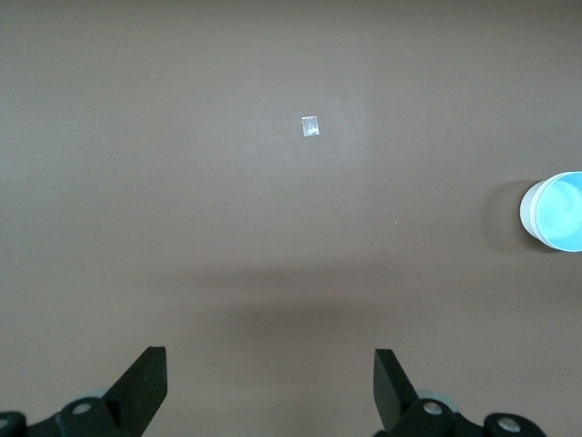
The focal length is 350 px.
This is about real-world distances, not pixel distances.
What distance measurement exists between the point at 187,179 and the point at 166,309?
21.9cm

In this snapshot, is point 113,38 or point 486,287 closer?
point 113,38

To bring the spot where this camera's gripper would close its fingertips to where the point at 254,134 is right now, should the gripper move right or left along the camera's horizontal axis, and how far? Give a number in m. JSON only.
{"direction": "left", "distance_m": 0.053}

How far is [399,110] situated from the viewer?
558 mm

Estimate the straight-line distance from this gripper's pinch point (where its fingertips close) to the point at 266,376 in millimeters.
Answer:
484

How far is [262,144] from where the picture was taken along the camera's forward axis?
563 millimetres

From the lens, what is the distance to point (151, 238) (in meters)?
0.578

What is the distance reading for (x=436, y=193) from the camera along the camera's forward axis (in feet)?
1.876

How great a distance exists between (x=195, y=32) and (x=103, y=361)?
565mm

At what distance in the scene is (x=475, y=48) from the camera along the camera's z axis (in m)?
0.549

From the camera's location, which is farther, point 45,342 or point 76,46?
point 45,342

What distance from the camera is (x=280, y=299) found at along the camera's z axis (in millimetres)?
588

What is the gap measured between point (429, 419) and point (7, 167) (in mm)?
700

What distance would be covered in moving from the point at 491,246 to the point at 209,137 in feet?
1.622

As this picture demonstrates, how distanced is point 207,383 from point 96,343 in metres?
0.201

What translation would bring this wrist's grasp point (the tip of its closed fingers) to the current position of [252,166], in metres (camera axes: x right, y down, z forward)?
(-0.056, -0.153, 0.402)

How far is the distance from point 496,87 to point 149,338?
70.1 cm

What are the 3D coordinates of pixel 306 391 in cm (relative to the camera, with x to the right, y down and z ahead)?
(2.1, 29.2, 60.5)

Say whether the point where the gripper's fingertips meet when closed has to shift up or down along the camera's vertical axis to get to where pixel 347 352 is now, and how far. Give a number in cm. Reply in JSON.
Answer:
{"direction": "down", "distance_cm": 15.9}

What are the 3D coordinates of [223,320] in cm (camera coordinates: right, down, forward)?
(-11.9, 16.4, 59.2)

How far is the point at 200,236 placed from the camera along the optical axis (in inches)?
22.74

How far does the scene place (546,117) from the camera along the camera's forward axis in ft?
1.838

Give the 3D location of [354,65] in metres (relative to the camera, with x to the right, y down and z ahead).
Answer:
(0.095, -0.247, 0.551)

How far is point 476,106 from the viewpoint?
558mm
